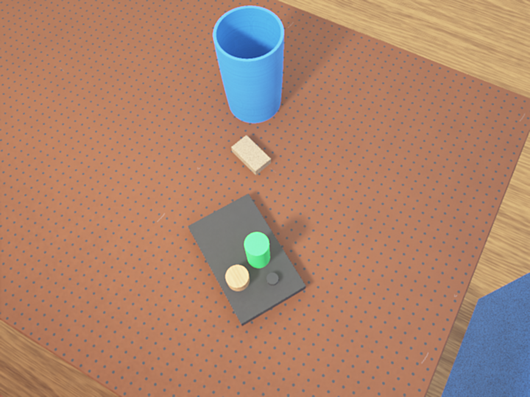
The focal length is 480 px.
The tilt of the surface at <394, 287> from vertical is 90°.
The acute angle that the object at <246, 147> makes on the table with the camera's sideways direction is 48°.
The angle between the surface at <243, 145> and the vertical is 90°.
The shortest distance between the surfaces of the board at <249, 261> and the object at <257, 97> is 12 cm.
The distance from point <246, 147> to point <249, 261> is 17 cm.
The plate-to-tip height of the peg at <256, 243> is 5 cm.
